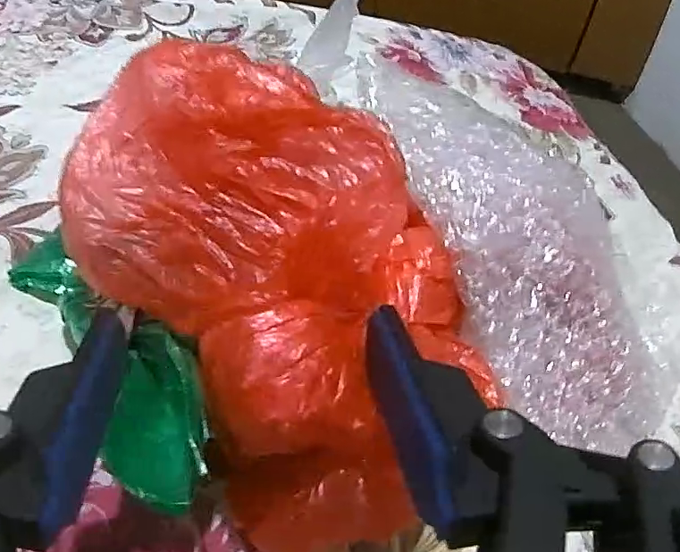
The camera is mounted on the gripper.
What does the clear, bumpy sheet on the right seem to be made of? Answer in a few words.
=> Plastic bubble wrap
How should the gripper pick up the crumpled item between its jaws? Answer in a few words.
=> Pinch a bunched part gently
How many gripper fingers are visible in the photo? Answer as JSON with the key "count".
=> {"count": 2}
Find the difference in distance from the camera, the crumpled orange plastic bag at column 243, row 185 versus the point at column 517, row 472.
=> Roughly 62 mm farther from the camera.
